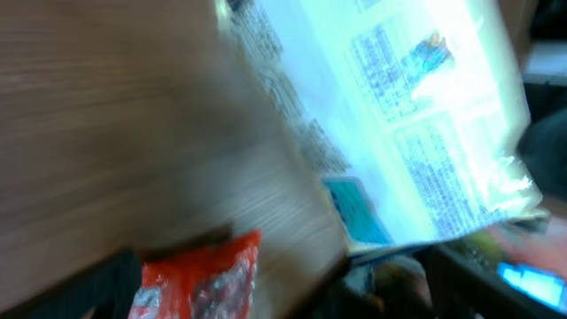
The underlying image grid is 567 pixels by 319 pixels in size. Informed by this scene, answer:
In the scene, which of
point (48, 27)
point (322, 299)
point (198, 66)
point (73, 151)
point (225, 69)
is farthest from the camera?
point (322, 299)

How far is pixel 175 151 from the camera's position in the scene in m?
0.243

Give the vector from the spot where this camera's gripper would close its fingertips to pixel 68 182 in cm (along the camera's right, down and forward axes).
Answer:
(-14.3, -1.9, 9.5)

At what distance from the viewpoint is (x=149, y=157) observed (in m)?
0.227

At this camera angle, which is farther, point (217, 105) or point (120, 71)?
point (217, 105)

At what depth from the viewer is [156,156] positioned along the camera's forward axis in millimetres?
231

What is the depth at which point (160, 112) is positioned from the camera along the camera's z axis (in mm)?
227

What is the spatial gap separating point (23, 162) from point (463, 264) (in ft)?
0.748

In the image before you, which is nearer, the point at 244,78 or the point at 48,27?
the point at 48,27

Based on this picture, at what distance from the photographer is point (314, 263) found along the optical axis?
445mm

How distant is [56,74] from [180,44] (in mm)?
87

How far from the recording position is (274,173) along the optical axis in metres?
0.338

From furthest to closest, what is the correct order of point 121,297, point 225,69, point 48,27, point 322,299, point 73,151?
point 322,299 → point 225,69 → point 73,151 → point 48,27 → point 121,297

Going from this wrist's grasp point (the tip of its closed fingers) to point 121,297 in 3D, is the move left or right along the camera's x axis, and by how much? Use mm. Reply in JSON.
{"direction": "left", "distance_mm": 48}

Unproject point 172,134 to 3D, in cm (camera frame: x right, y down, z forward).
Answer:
(-9.2, -2.1, 23.7)

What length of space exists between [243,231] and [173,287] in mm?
98

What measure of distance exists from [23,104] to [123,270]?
147 mm

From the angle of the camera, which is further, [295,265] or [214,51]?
[295,265]

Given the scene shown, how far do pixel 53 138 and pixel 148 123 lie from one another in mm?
60

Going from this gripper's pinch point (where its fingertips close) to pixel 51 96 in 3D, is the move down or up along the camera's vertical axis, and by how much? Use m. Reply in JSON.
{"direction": "up", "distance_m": 0.073}

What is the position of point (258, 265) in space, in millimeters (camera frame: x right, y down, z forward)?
(-31, 128, 348)

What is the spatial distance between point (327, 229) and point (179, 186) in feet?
0.898

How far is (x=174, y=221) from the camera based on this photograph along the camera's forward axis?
25.4cm

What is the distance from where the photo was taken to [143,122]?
21.8cm

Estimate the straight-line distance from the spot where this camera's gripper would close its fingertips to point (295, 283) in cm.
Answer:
35.6

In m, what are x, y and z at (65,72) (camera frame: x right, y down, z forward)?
(-0.137, -0.055, 0.178)

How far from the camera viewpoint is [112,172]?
0.685ft
